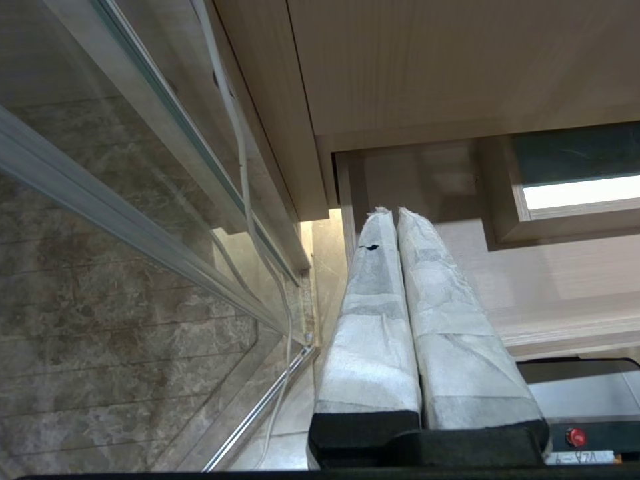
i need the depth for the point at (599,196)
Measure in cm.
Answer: The camera is 76.2 centimeters from the point at (599,196).
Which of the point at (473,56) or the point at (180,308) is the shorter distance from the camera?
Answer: Going with the point at (473,56).
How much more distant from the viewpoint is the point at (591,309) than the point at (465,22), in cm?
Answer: Estimated 29.4 centimeters.
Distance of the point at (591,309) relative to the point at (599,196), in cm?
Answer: I get 22.6 centimeters.
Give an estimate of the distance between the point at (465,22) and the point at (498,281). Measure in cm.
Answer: About 45.6 centimeters, straight-line.
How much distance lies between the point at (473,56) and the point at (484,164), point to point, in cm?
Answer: Around 34.9 centimeters.
